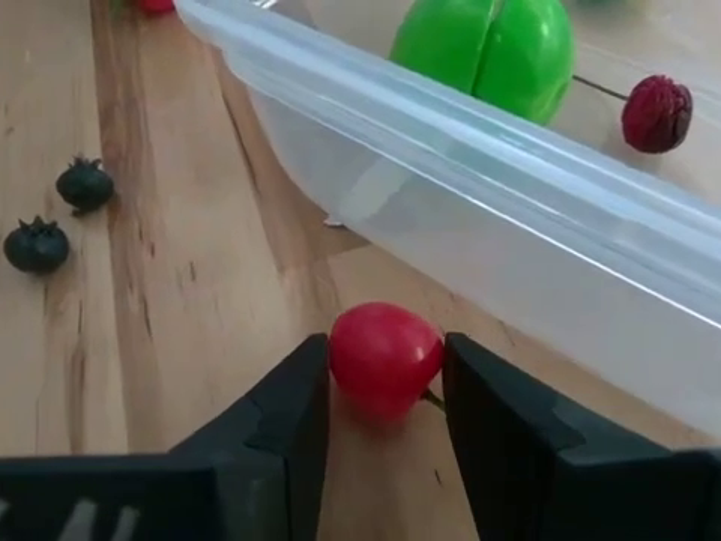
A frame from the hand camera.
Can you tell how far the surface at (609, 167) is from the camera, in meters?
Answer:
0.098 meters
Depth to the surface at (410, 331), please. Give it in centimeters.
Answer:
10.3 centimeters
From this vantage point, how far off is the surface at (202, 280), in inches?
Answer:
5.3 inches
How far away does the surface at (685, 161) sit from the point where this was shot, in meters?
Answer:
0.165 meters
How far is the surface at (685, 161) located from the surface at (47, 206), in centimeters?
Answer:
20.9 centimeters
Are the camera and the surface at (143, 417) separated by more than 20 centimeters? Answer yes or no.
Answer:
no
